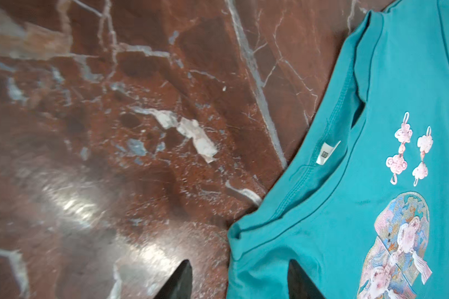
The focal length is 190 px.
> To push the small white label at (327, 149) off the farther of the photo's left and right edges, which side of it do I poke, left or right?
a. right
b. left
a
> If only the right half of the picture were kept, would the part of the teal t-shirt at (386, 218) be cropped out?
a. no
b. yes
a
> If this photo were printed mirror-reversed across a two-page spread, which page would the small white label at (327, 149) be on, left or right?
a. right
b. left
b
